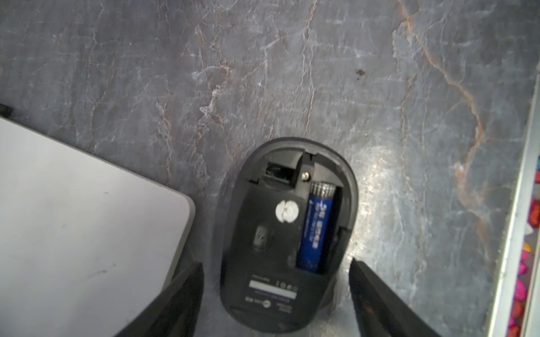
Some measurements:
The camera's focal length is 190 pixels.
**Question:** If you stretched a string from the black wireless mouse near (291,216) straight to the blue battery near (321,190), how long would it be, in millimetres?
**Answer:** 19 millimetres

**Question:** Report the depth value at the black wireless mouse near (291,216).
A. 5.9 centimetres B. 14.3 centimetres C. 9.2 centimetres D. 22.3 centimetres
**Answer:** C.

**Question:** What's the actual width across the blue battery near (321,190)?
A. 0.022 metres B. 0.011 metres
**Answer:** B.

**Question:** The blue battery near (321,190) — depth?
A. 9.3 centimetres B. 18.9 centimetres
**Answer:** A.

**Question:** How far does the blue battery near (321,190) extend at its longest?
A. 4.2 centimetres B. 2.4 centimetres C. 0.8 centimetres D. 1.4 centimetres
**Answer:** A.

